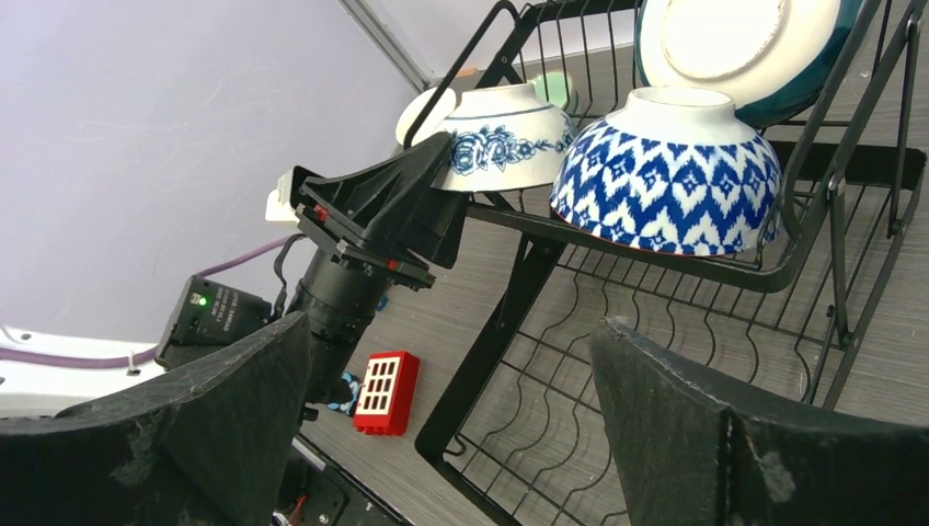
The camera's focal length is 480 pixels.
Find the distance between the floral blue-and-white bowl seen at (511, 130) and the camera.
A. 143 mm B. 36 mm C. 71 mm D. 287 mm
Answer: D
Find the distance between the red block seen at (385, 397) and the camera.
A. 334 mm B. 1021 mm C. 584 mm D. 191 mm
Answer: C
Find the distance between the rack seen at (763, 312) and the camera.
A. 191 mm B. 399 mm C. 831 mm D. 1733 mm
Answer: B
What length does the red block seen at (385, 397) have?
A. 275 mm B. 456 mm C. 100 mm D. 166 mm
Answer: C
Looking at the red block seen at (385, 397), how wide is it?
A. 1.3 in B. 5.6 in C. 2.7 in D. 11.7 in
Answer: C
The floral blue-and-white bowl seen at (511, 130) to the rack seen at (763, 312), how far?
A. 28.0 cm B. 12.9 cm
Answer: A
